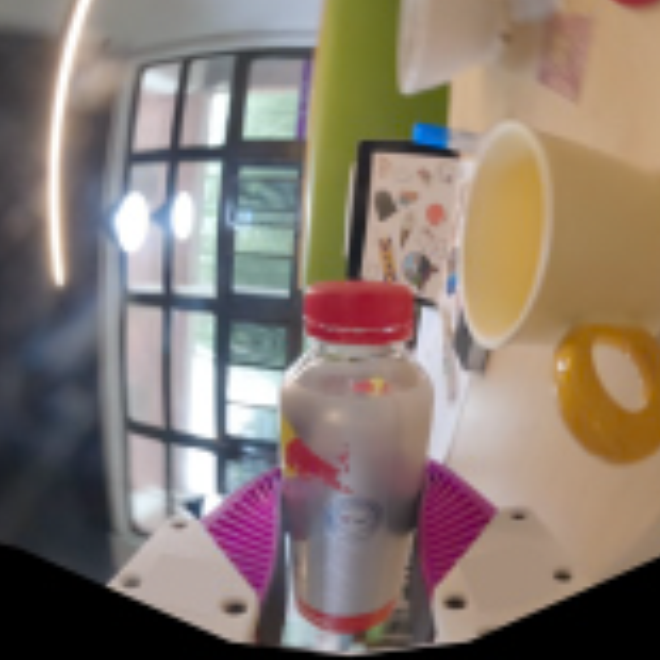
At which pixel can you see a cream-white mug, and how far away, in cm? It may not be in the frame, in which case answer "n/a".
(568, 240), 9.2 centimetres
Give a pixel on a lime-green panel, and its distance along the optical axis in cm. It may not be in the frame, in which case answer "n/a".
(364, 57), 87.9 centimetres
